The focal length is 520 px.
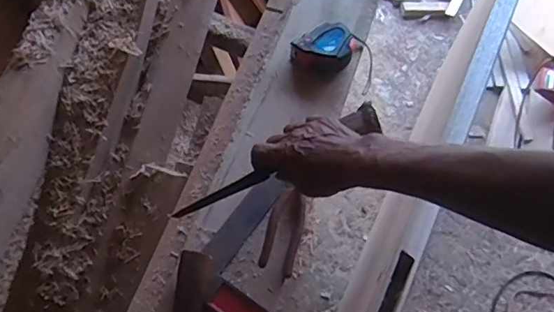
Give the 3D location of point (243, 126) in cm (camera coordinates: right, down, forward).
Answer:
(-4.9, -4.2, 74.2)

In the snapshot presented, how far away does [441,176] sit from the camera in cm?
45.2

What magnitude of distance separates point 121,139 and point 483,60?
0.584 meters

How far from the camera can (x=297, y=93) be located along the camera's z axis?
0.765 meters

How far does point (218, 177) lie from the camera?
70.1 centimetres

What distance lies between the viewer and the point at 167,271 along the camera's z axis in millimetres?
721

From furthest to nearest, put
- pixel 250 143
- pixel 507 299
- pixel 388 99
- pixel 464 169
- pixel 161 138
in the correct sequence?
pixel 388 99, pixel 507 299, pixel 161 138, pixel 250 143, pixel 464 169

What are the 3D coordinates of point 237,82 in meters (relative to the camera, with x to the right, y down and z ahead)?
(-0.065, -0.121, 0.852)

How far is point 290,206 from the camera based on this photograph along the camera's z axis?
678mm

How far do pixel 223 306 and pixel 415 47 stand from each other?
1269mm

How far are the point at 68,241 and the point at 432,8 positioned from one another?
1368mm

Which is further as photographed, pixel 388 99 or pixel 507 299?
pixel 388 99

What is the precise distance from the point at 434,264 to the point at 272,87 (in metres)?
0.852

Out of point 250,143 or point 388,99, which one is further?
point 388,99

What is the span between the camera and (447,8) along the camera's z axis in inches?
66.70

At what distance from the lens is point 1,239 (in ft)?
2.430

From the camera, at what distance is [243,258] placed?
2.182 feet

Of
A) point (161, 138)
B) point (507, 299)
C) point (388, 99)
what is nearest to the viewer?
point (161, 138)

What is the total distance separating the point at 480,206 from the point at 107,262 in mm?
636

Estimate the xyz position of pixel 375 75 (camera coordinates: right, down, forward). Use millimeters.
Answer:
(301, -249, 1600)

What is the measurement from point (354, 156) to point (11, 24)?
0.850 meters

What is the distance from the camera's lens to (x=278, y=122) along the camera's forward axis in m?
0.741

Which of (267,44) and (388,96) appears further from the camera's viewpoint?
(388,96)
